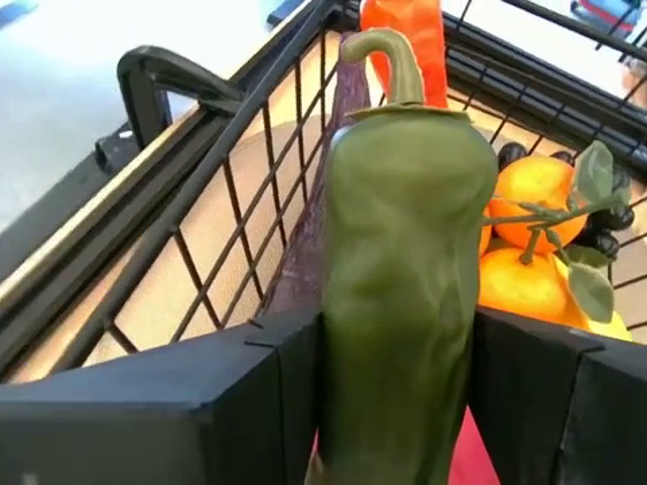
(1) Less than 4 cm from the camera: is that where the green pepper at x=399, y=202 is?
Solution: No.
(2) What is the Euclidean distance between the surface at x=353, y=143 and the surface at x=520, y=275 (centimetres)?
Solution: 12.5 cm.
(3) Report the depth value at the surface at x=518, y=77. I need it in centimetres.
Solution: 38.4 cm.
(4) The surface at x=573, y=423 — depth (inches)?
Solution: 2.4 in.
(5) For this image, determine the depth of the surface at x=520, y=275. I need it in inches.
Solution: 7.2 in.
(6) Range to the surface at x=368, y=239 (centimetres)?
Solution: 9.1 cm.
